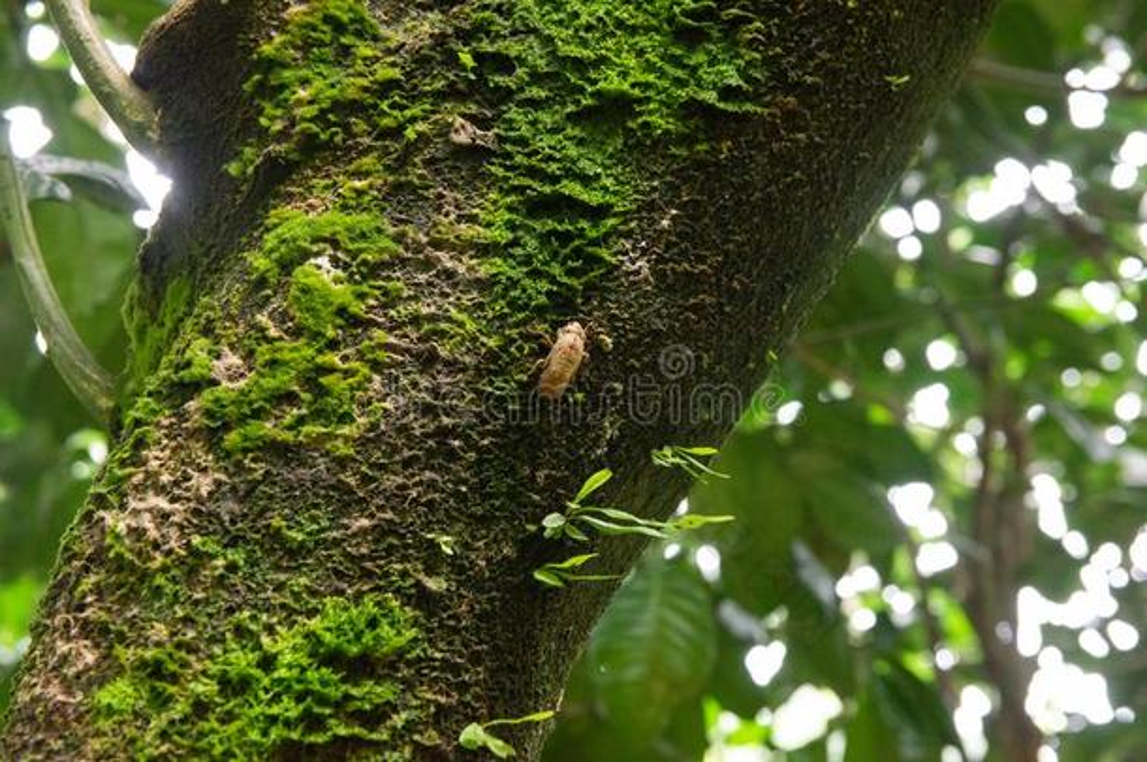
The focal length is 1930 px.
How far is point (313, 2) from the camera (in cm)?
74.3
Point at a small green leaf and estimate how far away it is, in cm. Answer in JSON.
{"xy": [623, 527], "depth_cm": 68.5}
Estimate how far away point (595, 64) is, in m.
0.730
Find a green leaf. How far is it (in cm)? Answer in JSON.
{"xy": [653, 646], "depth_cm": 129.4}
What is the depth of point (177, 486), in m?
0.663
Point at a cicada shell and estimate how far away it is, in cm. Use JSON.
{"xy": [563, 362], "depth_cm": 67.7}
